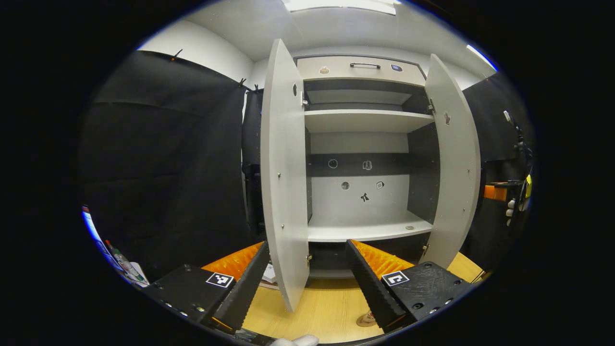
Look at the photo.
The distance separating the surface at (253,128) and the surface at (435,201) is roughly 1.171 m.
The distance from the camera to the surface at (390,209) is 0.656 m.
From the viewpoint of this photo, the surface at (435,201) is 0.392 m away.
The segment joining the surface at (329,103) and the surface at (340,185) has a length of 0.443 m.
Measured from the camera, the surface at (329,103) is 0.655 m away.
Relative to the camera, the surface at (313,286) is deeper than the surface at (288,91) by 0.214 m.
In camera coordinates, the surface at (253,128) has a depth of 1.034 m.
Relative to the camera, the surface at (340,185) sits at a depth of 0.683 m.
